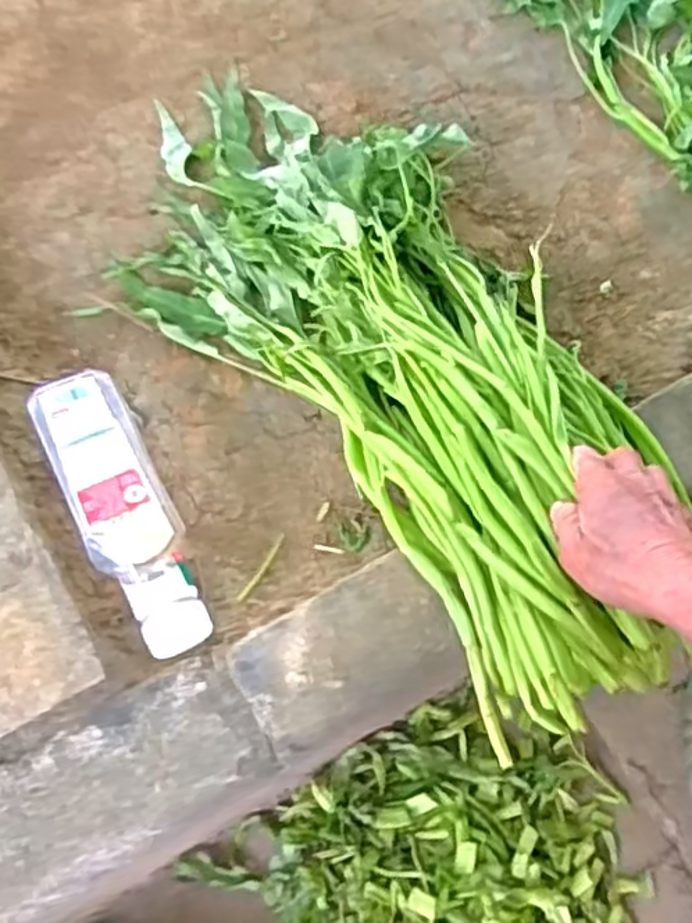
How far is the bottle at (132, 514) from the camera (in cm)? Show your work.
Opposite edges: (61, 378), (186, 652)
Physical size ≈ 20.3 cm
Size in pixels = sqrt((186 - 61)^2 + (652 - 378)^2) = 301 px
Focal length ≈ 810 px
Depth = focal length * physical size / size in pixels = 810 * 20.3 / 301 = 54.6 cm
